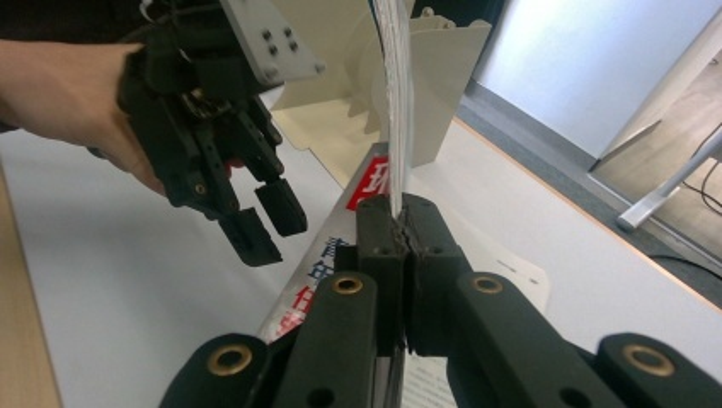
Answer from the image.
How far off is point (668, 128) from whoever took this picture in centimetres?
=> 219.5cm
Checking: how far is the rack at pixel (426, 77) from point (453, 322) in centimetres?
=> 32.2cm
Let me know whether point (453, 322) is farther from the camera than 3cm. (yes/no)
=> yes
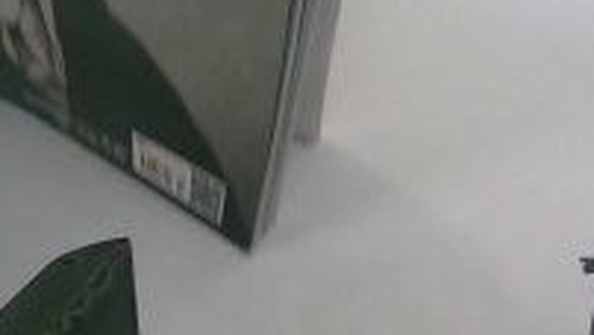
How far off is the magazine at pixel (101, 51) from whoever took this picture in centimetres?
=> 19.4cm
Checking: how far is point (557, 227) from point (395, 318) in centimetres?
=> 6.9cm
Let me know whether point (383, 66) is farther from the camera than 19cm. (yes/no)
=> yes
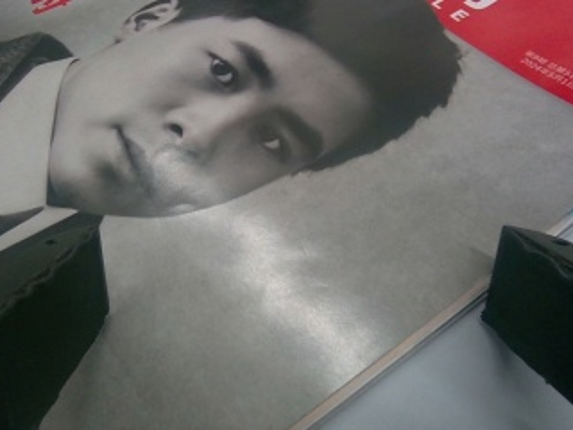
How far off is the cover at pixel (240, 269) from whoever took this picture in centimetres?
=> 9.4cm
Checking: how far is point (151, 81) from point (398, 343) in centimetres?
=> 12.1cm
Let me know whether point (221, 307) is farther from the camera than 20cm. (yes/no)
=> no
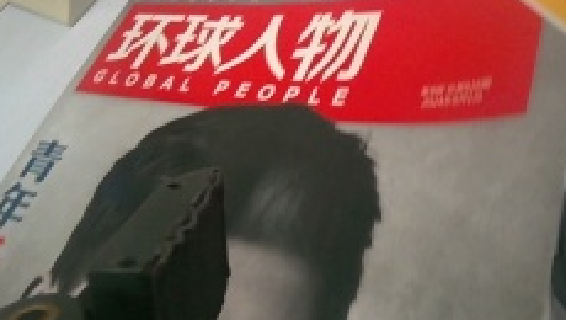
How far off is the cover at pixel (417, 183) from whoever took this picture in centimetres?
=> 11.8cm
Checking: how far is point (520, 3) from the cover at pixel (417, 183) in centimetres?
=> 6.3cm
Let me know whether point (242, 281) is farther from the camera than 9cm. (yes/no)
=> yes
